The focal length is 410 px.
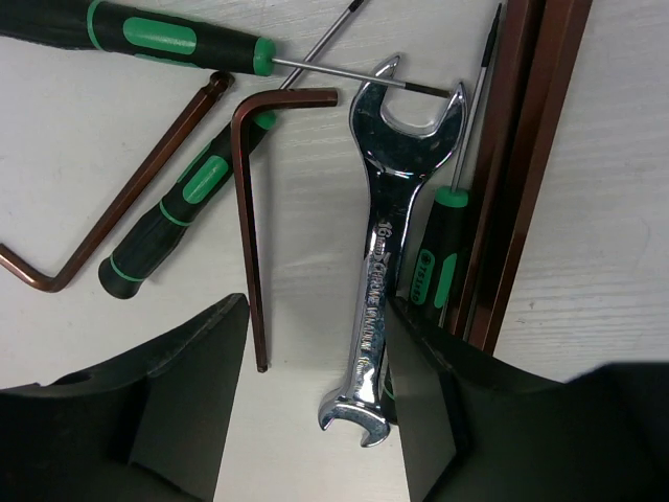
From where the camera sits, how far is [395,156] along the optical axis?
122 mm

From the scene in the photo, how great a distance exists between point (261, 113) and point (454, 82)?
54 mm

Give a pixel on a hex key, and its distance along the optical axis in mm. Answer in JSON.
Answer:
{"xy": [248, 209], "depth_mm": 134}

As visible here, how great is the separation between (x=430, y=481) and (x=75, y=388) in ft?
0.227

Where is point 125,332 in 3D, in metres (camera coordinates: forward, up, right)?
(0.196, -0.036, -0.099)

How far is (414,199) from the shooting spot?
12.8cm

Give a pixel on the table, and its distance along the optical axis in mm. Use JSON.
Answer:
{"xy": [606, 209], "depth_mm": 120}

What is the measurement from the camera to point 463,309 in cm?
14.2

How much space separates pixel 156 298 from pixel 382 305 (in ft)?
0.326

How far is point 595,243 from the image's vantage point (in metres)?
0.127

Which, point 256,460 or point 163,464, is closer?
point 163,464

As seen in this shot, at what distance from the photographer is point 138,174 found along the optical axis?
0.463 feet

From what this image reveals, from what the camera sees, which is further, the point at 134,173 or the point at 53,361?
the point at 53,361

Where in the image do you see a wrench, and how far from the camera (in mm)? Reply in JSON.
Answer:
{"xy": [378, 263], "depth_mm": 143}

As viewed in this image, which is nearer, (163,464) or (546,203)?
(163,464)

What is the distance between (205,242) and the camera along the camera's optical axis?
0.157 m

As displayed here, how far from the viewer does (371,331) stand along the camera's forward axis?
16.1cm

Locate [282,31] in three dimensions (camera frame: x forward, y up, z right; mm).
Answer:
(113, 63, -13)

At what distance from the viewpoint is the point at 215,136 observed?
0.133 m

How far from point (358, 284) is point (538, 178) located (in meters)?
0.070
